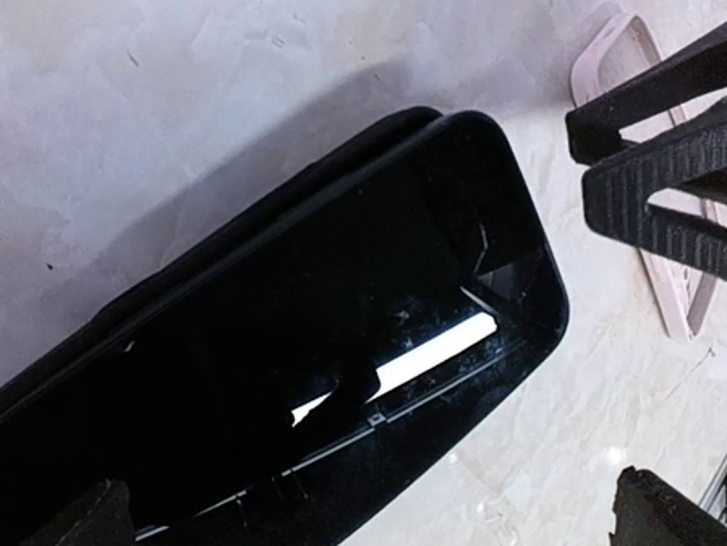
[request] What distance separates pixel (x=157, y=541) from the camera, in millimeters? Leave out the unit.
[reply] 104
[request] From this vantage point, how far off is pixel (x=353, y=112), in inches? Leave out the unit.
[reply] 5.7
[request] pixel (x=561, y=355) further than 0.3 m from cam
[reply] no
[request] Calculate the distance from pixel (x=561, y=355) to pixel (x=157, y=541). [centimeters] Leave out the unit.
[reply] 15.2
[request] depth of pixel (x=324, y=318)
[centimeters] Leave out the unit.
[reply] 12.0
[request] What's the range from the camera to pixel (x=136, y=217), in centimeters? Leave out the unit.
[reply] 11.5
